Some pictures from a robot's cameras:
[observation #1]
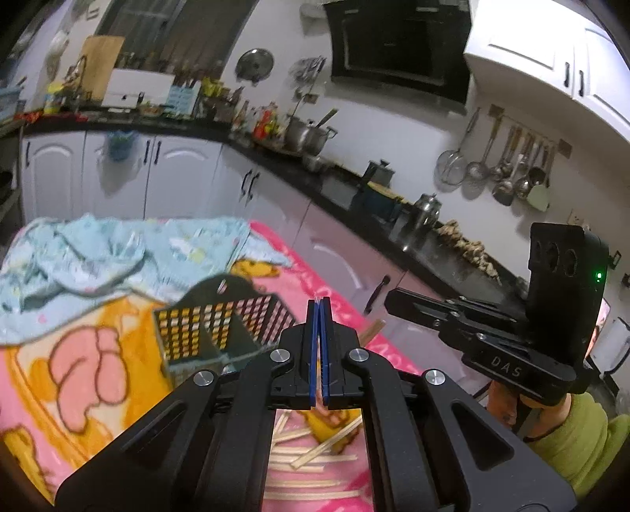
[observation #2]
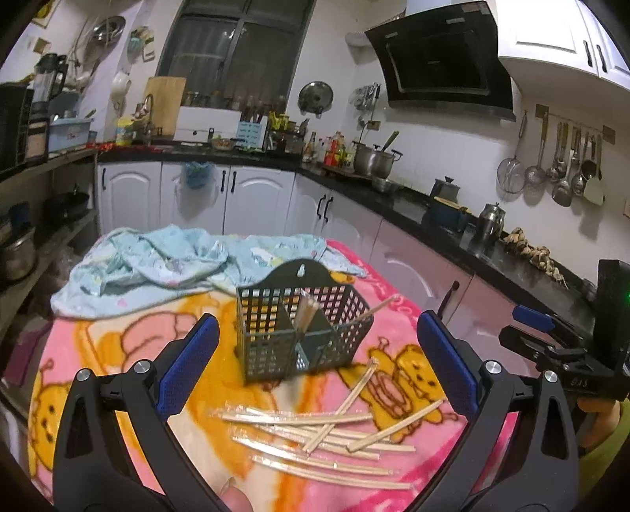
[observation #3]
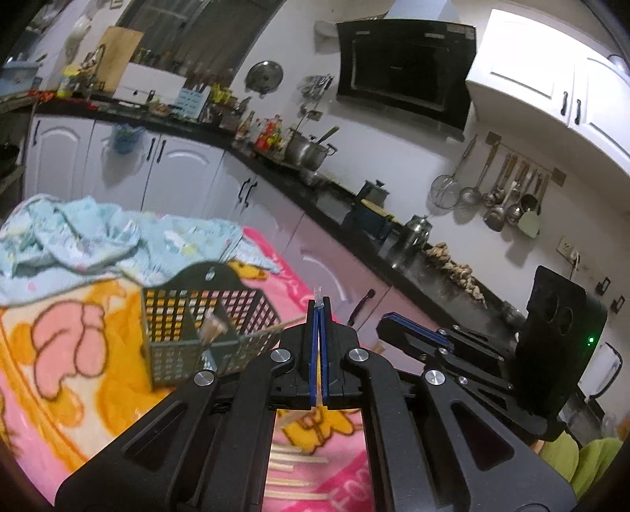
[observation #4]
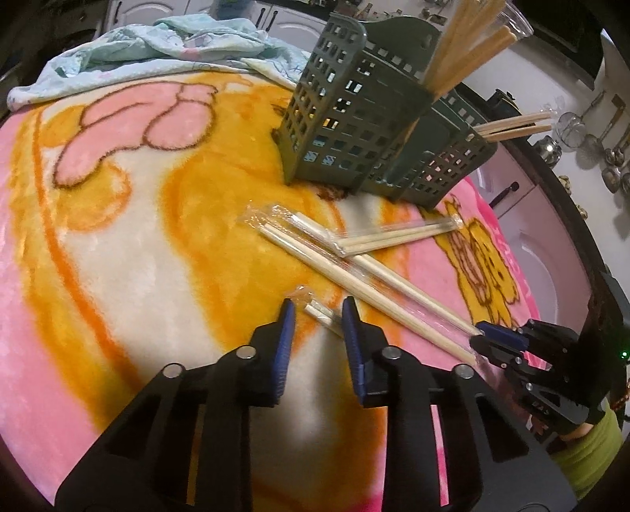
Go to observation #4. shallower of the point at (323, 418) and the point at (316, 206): the point at (323, 418)
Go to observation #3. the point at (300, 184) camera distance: 99 cm
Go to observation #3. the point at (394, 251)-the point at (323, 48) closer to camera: the point at (394, 251)
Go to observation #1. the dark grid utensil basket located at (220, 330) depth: 30 cm
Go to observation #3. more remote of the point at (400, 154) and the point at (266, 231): the point at (400, 154)
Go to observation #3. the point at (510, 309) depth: 67 cm
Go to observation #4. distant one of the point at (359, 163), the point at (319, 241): the point at (359, 163)
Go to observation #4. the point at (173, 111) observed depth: 16 cm
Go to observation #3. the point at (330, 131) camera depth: 105 cm
